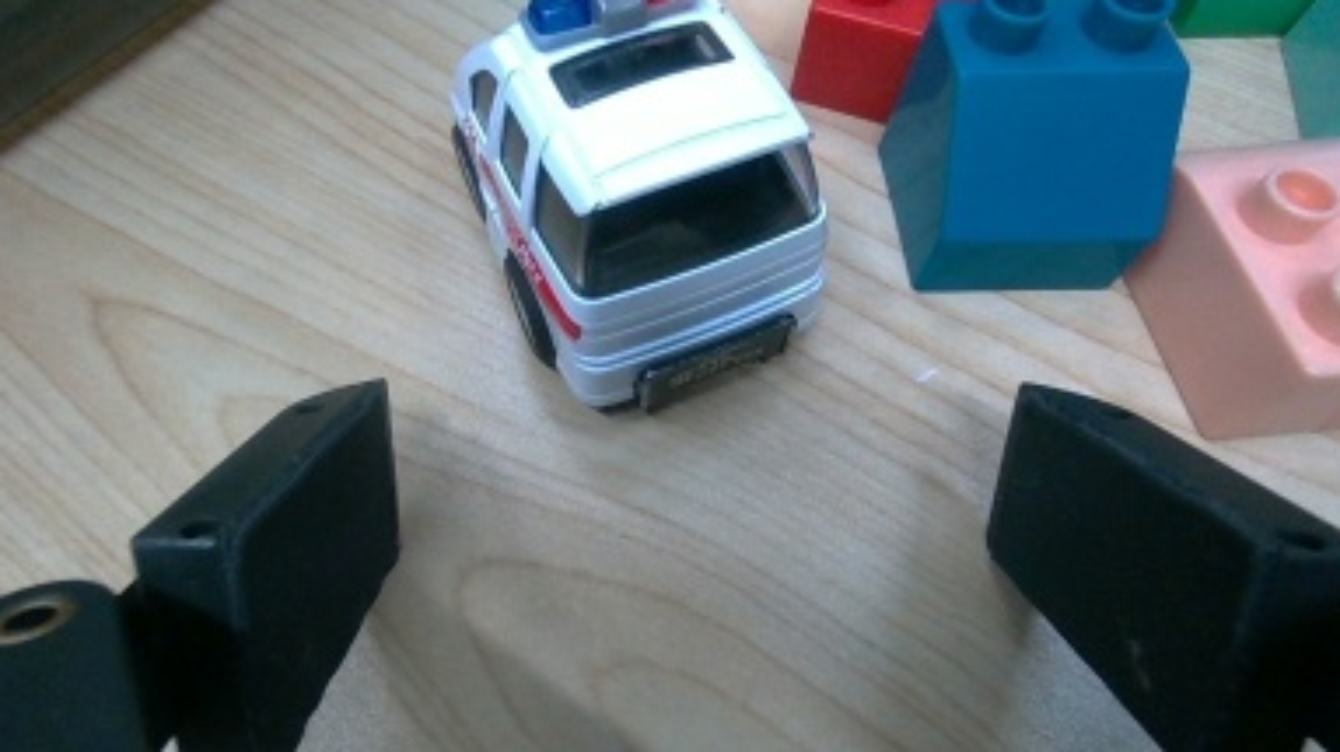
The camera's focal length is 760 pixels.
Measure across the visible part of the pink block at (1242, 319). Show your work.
True span: about 4.1 cm
Endpoints: (1242, 148), (1242, 435)
Apparent span = 435 - 148 = 287 px
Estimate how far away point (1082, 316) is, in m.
0.12
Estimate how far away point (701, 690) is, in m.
0.09
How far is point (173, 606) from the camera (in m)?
0.06
